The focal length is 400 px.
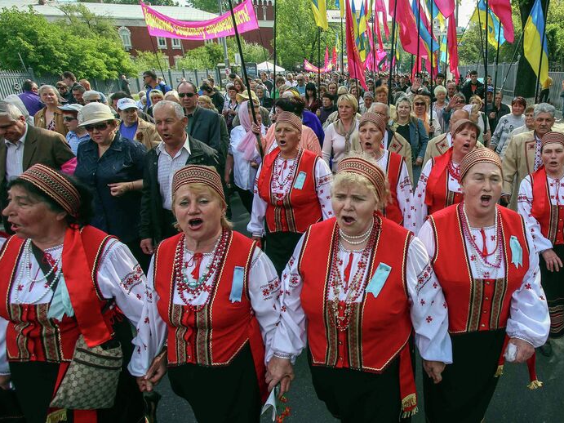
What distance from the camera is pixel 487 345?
2.25 meters

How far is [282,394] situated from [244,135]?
3955mm

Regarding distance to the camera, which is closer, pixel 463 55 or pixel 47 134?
pixel 47 134

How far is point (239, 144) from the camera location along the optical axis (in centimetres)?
547

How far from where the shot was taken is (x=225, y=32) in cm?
1086

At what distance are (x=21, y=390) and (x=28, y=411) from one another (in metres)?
0.12

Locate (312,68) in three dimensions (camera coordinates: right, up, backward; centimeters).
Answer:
(197, 931, -2623)

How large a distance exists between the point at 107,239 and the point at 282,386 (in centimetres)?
123

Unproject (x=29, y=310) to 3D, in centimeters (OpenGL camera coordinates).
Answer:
(-126, -50, -203)

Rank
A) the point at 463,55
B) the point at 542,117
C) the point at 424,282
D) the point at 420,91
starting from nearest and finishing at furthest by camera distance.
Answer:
the point at 424,282, the point at 542,117, the point at 420,91, the point at 463,55

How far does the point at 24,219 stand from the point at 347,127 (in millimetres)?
4083

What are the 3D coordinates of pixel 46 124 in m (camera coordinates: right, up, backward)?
(-3.57, 1.31, -6.14)

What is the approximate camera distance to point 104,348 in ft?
6.91

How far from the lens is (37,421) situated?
2.19 metres

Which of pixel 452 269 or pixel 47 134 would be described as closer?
pixel 452 269

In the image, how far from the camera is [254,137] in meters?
5.42

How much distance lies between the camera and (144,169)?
12.0 feet

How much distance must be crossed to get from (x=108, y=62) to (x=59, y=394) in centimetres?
2814

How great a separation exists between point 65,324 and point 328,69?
24194mm

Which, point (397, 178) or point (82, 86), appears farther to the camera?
point (82, 86)

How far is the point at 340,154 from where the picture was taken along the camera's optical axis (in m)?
5.28

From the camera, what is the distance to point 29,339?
2.08 meters

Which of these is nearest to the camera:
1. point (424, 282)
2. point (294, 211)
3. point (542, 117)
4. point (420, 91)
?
point (424, 282)
